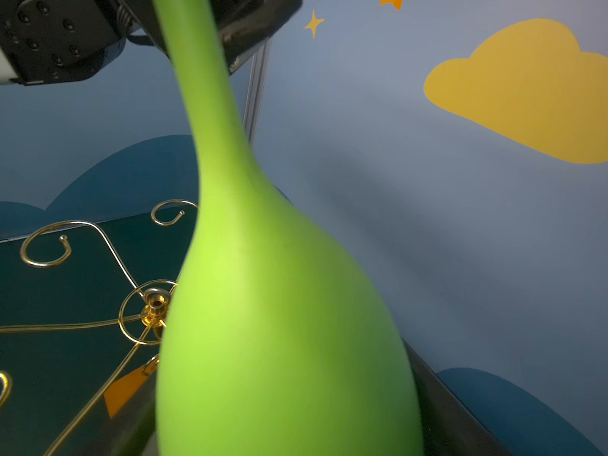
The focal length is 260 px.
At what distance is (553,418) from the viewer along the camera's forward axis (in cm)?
45.7

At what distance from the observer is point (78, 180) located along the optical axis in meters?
0.614

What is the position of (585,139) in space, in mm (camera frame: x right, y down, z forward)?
(353, -105, 344)

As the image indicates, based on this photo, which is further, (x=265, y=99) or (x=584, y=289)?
(x=265, y=99)

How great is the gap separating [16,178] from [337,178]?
0.752 metres

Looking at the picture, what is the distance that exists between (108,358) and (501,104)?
751 mm

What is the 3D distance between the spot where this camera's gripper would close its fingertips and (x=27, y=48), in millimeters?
238

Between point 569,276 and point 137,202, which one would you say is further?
point 137,202

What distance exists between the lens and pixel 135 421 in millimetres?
70

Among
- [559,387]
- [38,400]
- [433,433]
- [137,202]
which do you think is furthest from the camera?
[137,202]

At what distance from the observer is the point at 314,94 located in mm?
624

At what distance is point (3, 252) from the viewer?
51.6 centimetres

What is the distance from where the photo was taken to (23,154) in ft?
1.687

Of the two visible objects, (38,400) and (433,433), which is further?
(38,400)

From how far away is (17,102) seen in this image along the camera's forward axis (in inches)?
18.11

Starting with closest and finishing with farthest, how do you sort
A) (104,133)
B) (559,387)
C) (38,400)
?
1. (38,400)
2. (559,387)
3. (104,133)

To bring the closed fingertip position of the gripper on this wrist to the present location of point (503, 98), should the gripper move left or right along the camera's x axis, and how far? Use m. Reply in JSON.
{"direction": "right", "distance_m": 0.298}

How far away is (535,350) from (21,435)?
2.542 ft

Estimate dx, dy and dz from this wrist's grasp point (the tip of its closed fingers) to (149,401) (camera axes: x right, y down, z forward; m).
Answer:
(-0.037, 0.005, -0.021)

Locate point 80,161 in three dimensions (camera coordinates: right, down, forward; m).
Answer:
(-0.566, -0.158, 0.593)

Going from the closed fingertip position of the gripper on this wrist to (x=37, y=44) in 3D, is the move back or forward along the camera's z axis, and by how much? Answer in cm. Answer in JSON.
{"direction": "forward", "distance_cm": 4.9}

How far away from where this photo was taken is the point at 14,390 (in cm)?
38.0

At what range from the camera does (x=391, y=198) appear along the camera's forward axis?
55.0cm

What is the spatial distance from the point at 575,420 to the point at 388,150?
19.14 inches

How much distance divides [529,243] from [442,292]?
0.538 feet

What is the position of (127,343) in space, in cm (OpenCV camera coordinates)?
(-33.6, 20.3, 47.4)

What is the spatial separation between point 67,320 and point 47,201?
0.331 meters
